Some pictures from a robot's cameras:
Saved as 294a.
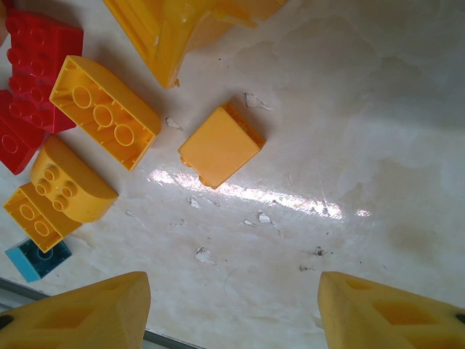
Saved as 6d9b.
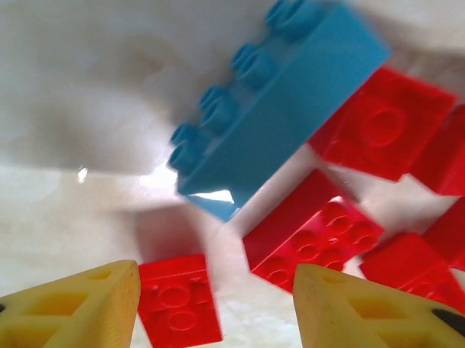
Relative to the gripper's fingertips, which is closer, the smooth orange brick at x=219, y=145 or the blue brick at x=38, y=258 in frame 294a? the smooth orange brick
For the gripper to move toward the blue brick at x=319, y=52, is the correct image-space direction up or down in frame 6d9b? up
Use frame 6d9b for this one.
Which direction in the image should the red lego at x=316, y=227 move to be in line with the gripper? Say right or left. left
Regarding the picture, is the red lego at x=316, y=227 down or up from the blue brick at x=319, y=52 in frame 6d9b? down
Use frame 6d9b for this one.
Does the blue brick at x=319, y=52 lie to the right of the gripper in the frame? yes
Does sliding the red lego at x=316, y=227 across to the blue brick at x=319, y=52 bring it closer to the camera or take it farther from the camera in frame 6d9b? closer
